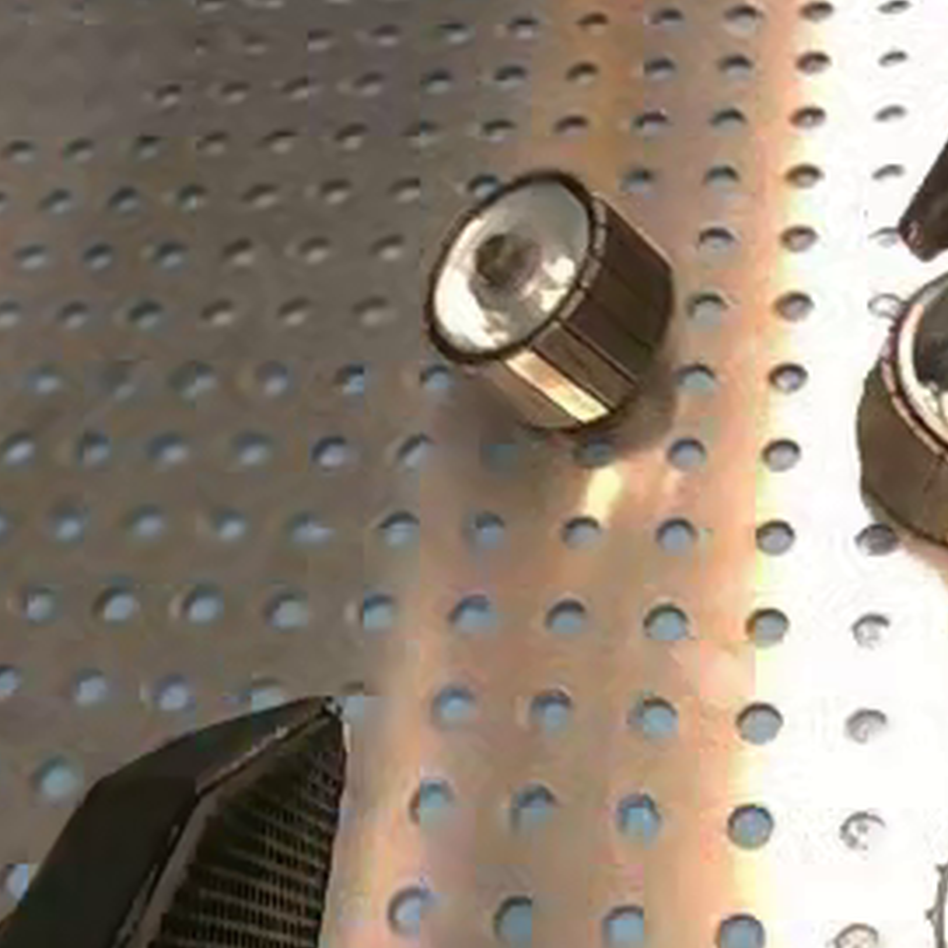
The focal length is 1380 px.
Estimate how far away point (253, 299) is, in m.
0.319
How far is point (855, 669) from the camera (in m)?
0.249
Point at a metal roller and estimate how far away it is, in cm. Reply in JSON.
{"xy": [547, 299], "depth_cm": 26.8}
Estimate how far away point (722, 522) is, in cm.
26.7
